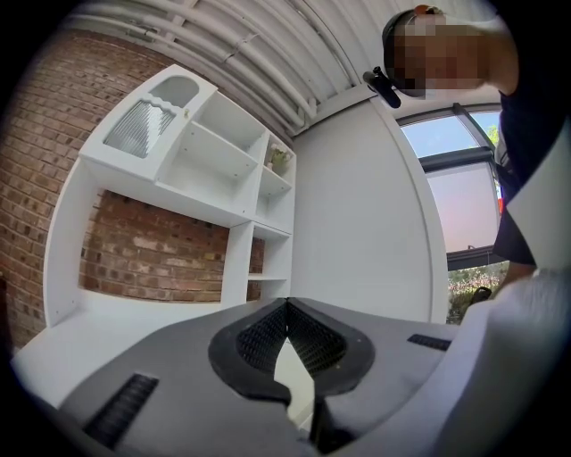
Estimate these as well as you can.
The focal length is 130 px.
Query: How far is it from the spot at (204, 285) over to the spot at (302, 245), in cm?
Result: 80.2
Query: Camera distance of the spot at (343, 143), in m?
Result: 1.163
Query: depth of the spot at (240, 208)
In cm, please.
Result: 69.7
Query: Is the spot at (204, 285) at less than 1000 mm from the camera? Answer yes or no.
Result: Yes.
